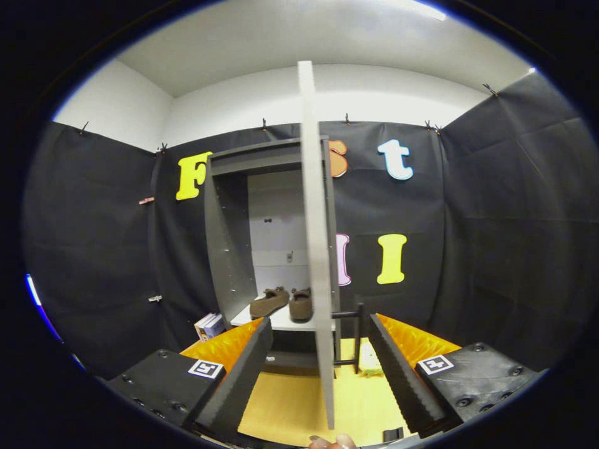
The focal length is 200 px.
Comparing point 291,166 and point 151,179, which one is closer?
point 291,166

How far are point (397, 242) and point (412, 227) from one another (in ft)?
0.364

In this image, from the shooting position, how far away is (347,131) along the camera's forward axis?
920 millimetres

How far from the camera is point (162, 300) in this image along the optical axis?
3.096 feet

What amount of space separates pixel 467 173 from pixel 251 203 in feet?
3.312

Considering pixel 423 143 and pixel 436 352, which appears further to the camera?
pixel 423 143

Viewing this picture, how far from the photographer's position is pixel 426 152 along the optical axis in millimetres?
854

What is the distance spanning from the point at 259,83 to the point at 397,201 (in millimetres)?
1202

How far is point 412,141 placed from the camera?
866 millimetres

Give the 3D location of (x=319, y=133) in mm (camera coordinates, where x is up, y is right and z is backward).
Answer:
(534, 91, -942)

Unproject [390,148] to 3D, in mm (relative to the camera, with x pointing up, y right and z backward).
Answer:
(441, 443, -881)

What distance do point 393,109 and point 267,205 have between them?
0.937 meters

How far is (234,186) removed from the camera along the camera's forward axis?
2.395 feet

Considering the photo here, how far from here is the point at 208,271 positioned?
0.988 m

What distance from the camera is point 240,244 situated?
29.29 inches

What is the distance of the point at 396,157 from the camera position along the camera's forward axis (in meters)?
0.877

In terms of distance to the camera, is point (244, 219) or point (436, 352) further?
point (244, 219)
